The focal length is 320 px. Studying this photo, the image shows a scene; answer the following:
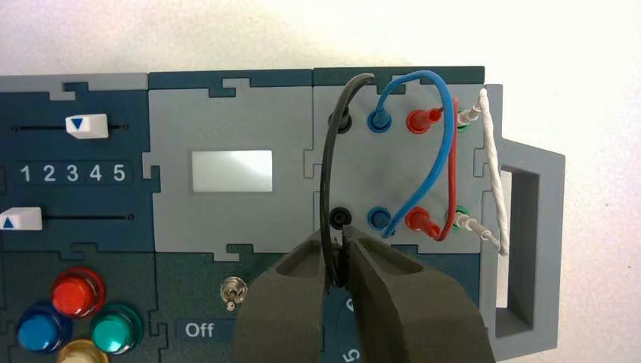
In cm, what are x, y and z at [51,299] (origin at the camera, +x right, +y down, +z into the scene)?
(-17.1, 7.7, 20.4)

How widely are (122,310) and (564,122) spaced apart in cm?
36.2

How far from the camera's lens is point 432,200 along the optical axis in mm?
190

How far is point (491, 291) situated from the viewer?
0.633 ft

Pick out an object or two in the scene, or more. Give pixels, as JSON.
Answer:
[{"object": "black socket", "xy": [344, 120]}, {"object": "red lead", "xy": [453, 165]}, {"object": "black wire", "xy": [326, 165]}]

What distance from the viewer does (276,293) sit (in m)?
0.078

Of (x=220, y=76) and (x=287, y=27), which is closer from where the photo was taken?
(x=220, y=76)

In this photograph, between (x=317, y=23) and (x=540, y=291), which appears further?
(x=317, y=23)

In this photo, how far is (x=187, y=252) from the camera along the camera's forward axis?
0.655ft

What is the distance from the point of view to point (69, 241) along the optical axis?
20.2cm

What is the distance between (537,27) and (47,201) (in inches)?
15.18

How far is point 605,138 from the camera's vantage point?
26.8 cm

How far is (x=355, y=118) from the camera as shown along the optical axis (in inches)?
7.46

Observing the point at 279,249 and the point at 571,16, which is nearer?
the point at 279,249

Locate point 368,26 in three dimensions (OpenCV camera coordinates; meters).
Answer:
(0.042, -0.130, 0.271)

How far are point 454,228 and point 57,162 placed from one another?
0.247 meters

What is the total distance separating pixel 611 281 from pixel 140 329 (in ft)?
1.221

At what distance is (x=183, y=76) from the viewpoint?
0.632 feet
